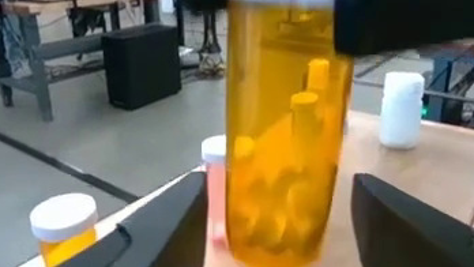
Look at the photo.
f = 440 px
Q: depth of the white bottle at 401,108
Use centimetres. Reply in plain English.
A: The white bottle at 401,108 is at a depth of 37.3 centimetres.
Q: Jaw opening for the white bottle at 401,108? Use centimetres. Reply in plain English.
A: Measured across, the white bottle at 401,108 comes to 3.4 centimetres.
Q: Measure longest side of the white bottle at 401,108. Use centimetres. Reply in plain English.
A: In real life, the white bottle at 401,108 is about 6.5 centimetres long.
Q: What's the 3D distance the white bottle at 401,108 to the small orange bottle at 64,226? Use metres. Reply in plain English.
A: Straight-line distance, the white bottle at 401,108 to the small orange bottle at 64,226: 0.287 metres.
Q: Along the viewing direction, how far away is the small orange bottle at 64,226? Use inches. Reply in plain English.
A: The depth of the small orange bottle at 64,226 is 7.0 inches.
